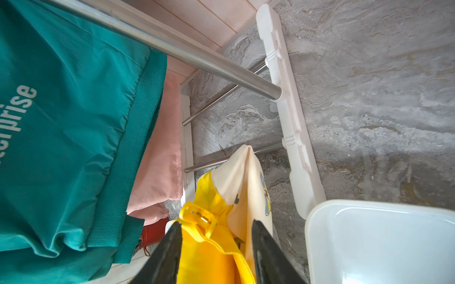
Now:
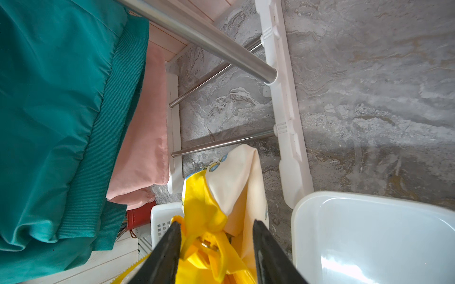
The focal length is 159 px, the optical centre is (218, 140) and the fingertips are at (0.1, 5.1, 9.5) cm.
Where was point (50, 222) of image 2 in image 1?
[82, 231]
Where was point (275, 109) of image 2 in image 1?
[283, 123]
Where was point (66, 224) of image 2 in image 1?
[94, 234]
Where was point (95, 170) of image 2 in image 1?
[119, 184]
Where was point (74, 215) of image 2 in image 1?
[101, 225]
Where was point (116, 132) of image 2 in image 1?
[138, 149]
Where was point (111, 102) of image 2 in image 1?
[134, 123]
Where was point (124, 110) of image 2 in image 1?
[144, 129]
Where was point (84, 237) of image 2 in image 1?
[108, 246]
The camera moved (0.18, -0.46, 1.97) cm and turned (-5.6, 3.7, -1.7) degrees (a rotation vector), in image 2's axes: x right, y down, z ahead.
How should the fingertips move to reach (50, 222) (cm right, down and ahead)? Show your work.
Same point in image 1: (82, 231)
Lens distortion: small
Without the rotation = (82, 231) rotated by (5.6, -3.7, 1.7) degrees = (68, 212)
Parallax in x = 68 - 50 = 18 px
Pixels from centre = 68 - 218 = -150 px
Depth = (focal length × move right - pixels from centre × move ahead) / parallax = (159 × 0.18 - (-150) × 1.97) / 18 = (28.62 - (-295.5)) / 18 = 324.12 / 18 = 18.0 cm
Right of the camera ≈ -19.0 cm
Down from the camera ≈ 8.8 cm
From the fingertips = (right, down, depth) - fingertips = (-19.0, 8.8, 18.0) - (0.1, 5.1, 9.5) = (-19.1, 3.7, 8.5) cm
Between the fingers? no
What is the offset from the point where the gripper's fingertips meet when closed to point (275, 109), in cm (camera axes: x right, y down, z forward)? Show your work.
Same point in image 1: (283, 123)
Lens distortion: small
Without the rotation = (283, 123) rotated by (5.6, -3.7, 1.7) degrees = (273, 109)
Parallax in x = 273 - 275 = -2 px, too small to triangulate
Estimated depth ≈ 25.9 cm
Right of the camera ≈ 9.4 cm
Down from the camera ≈ -4.6 cm
From the fingertips = (right, down, depth) - fingertips = (9.4, -4.6, 25.9) - (0.1, 5.1, 9.5) = (9.3, -9.7, 16.4) cm
Between the fingers? no
